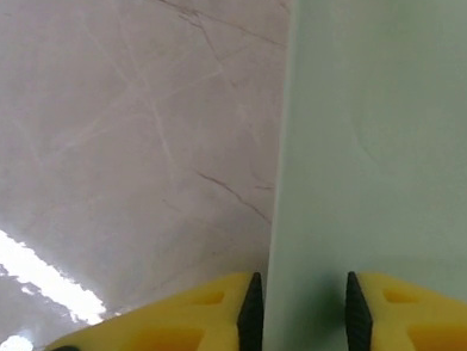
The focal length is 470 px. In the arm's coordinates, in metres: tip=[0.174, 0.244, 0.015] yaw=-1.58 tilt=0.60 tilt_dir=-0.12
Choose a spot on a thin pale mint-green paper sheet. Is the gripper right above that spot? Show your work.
Thin pale mint-green paper sheet: at (462, 16)
Where the gripper would land: (302, 290)
Gap right in the picture ≈ 0.037 m
Gap up in the picture ≈ 0.059 m
Picture right, in the arm's axes = (cos(yaw), sin(yaw)) = (cos(-1.58), sin(-1.58)) = (-0.009, -1.000)
Picture up, in the arm's axes = (-sin(yaw), cos(yaw)) = (1.000, -0.009)
Move = gap right · picture right + gap up · picture up = 0.037 · (-0.009, -1.000) + 0.059 · (1.000, -0.009) = (0.059, -0.038) m
Goal = tip + move = (0.174, 0.244) + (0.059, -0.038) = (0.233, 0.206) m
Length of the move = √(0.059² + (-0.038)²) = 0.070 m
Lined up (within 0.02 m)? 0.070 ≥ 0.02, so no
